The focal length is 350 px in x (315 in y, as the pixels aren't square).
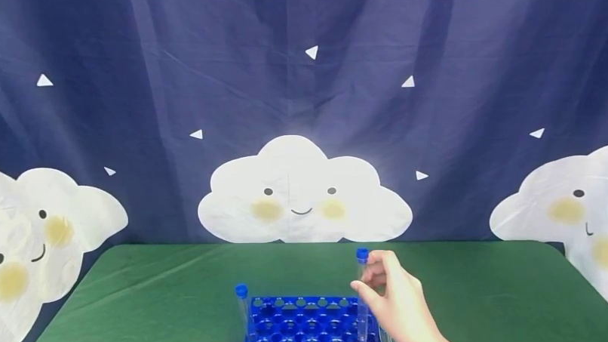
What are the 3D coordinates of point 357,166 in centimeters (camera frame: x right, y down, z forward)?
(10.5, -0.9, 70.7)

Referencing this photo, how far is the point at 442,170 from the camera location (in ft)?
2.297

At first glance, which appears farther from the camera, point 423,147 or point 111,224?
point 111,224

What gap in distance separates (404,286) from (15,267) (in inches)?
24.05

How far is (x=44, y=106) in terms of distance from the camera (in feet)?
2.088

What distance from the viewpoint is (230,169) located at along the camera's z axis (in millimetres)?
716

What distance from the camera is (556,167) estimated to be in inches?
27.40

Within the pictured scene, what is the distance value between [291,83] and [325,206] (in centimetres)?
28.8

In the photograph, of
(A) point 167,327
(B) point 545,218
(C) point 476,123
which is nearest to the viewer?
(A) point 167,327

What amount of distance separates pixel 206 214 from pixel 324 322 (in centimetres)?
36.6

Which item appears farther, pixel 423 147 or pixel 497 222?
pixel 497 222

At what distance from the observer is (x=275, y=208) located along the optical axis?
2.471 ft

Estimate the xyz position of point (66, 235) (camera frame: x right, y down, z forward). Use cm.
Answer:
(-47.7, 14.4, 69.3)

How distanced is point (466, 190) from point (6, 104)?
85.2 centimetres

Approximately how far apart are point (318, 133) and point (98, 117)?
40.4 cm

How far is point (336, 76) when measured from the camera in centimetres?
61.7

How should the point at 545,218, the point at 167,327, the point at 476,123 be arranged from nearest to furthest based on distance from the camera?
the point at 167,327 → the point at 476,123 → the point at 545,218

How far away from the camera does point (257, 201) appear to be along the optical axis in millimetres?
747

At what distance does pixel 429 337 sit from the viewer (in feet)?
1.219

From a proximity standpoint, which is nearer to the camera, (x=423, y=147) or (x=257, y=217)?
(x=423, y=147)

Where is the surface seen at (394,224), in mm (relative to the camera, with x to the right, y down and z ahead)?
(197, 130, 760)

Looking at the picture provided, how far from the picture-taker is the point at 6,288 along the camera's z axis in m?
0.539

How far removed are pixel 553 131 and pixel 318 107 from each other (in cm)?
43.1
